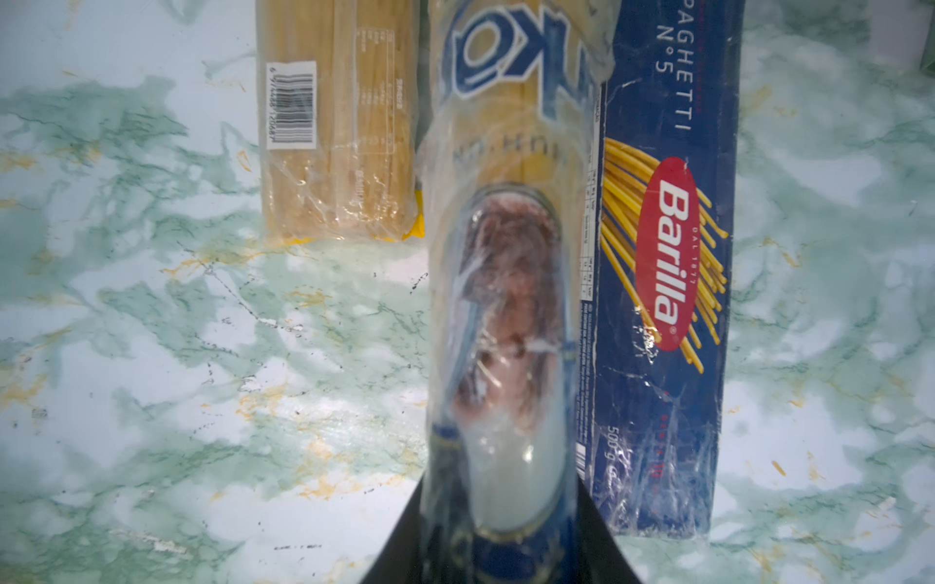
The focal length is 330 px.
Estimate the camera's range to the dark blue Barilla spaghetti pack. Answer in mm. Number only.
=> 150
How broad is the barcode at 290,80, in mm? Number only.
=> 23
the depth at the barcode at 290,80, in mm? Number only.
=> 151
